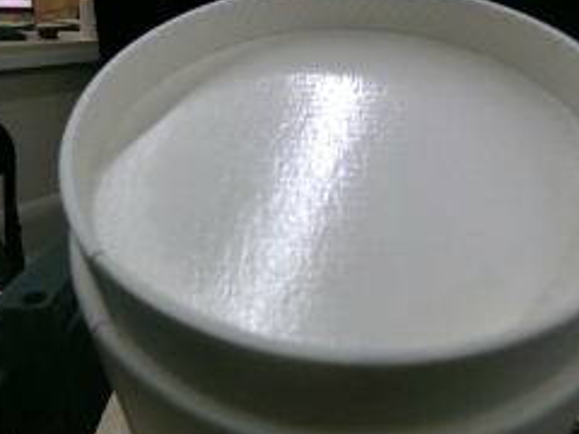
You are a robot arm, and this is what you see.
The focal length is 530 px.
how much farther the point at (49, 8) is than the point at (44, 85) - 411 mm
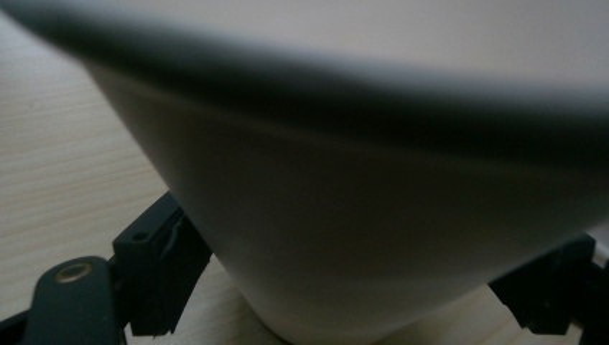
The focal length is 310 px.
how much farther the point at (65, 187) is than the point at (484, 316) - 28 mm
